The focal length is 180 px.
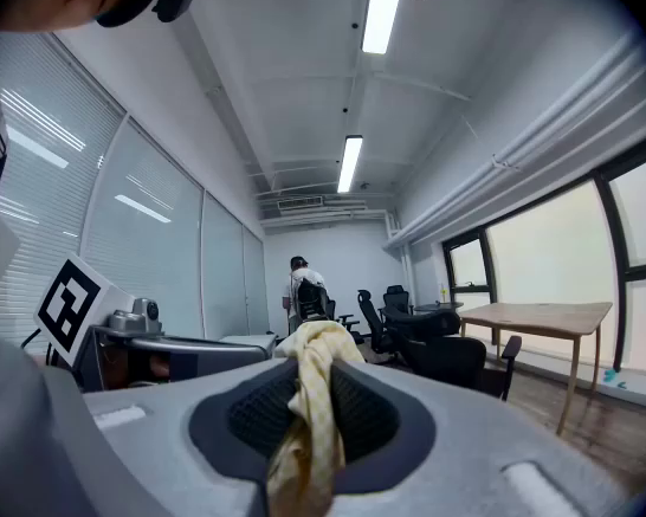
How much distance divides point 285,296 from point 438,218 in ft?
8.590

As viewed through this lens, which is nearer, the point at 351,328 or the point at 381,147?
the point at 381,147

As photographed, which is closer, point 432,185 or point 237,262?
point 237,262

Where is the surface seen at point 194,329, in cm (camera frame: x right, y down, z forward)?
(-123.7, 68.1, 140.0)

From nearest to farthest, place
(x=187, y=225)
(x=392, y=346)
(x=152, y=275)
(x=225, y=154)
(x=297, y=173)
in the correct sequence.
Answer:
1. (x=152, y=275)
2. (x=187, y=225)
3. (x=392, y=346)
4. (x=225, y=154)
5. (x=297, y=173)

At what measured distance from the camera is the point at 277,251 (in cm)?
428.5

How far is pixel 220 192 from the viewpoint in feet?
7.374

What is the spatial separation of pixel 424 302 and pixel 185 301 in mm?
4321

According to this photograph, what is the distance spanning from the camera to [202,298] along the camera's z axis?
1.603 meters

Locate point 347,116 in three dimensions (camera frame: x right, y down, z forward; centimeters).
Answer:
(38.8, -209.9, 227.7)

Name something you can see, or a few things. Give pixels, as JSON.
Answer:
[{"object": "fabric", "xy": [308, 430]}]

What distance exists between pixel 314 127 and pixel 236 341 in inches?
127.80

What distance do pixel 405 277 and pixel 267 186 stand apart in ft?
12.992

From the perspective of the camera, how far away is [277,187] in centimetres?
391.8

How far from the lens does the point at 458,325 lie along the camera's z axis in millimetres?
630

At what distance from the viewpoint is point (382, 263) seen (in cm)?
435.3

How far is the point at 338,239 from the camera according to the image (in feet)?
14.555

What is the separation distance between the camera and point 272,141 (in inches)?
106.82
